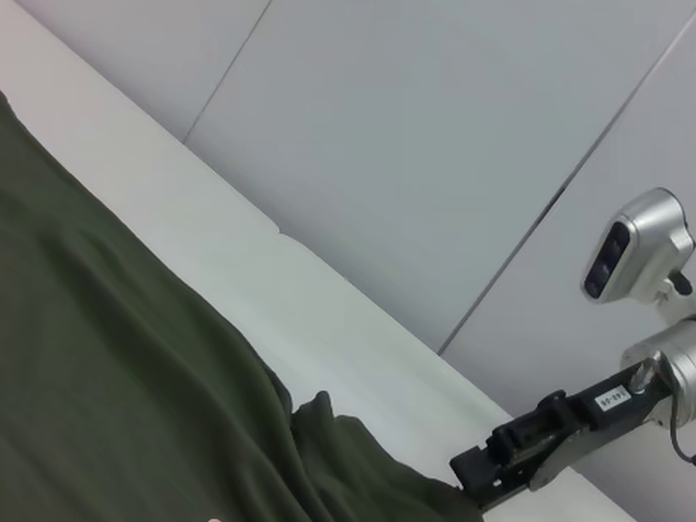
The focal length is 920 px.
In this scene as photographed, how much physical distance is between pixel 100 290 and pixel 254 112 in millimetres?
505

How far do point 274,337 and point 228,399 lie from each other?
149 millimetres

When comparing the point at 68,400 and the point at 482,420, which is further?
the point at 482,420

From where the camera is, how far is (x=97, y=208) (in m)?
0.65

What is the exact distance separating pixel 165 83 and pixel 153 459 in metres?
0.69

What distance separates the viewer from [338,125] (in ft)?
3.14

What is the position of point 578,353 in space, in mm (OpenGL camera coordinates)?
(216, -87, -866)

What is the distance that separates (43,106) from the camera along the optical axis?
80.5cm

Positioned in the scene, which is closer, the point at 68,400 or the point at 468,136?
the point at 68,400

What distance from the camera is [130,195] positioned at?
740 mm

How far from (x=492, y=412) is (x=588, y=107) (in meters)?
0.30

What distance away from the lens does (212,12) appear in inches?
39.81

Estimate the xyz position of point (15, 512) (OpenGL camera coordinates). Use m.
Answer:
(-0.118, -0.090, -0.328)

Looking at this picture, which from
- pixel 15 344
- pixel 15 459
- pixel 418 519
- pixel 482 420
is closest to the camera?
pixel 15 459

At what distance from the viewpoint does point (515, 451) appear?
55.6 centimetres

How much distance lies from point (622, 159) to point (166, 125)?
0.49 m

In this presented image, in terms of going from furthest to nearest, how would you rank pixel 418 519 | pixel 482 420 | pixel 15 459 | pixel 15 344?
pixel 482 420 > pixel 418 519 > pixel 15 344 > pixel 15 459

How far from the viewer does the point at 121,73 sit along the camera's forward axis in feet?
3.46

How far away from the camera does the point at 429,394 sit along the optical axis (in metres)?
0.76

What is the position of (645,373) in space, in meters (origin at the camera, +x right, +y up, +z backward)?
(0.189, -0.072, -0.590)

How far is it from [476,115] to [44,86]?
1.351 feet

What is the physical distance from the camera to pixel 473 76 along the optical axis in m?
0.90

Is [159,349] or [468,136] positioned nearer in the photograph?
[159,349]
